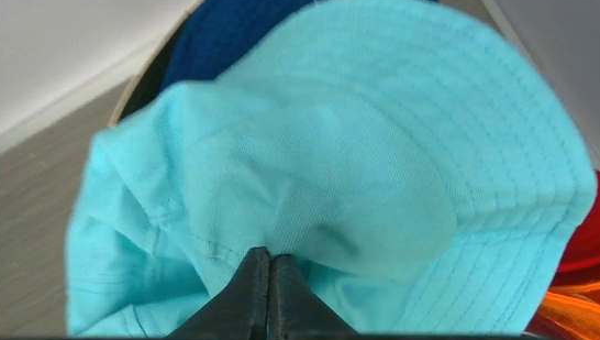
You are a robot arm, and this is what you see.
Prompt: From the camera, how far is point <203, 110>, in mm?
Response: 165mm.

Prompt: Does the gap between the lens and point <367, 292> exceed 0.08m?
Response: Yes.

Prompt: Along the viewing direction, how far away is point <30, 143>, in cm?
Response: 47.3cm.

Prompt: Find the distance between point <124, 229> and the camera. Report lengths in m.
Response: 0.185m.

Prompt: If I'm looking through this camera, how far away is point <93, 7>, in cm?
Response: 40.8cm.

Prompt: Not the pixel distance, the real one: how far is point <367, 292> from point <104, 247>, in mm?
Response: 109mm.

